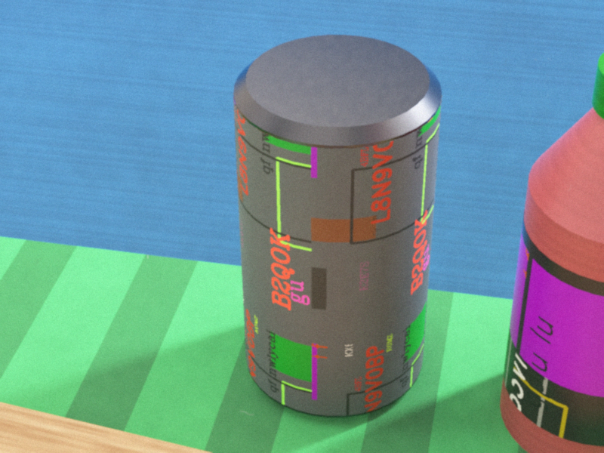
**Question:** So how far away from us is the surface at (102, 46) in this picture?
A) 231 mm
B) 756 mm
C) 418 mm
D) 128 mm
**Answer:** B)

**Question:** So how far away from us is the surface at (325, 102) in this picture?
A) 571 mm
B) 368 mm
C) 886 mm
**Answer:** B)

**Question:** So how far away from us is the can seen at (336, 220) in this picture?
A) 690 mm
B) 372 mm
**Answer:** B)

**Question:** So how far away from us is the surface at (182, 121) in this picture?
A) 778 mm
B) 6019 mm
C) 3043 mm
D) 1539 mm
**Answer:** A)

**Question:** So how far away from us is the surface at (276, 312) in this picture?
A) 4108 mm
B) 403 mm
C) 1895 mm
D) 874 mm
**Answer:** B)

